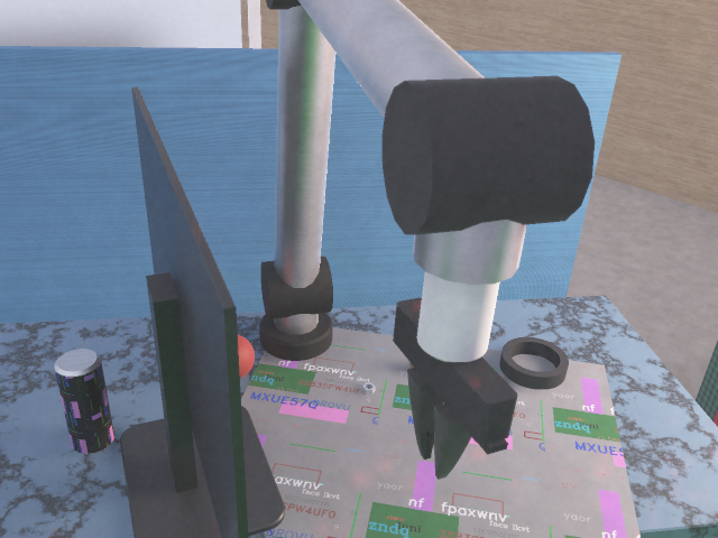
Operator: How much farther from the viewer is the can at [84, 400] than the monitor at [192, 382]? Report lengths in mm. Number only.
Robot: 126
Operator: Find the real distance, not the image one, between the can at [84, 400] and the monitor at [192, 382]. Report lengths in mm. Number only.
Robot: 208
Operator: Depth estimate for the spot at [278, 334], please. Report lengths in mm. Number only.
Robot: 1070
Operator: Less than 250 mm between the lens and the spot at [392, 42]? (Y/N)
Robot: N
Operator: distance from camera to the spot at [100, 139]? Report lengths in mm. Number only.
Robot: 1155
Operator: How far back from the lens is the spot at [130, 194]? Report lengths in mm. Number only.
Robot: 1211
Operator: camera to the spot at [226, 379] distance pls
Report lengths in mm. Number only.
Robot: 483
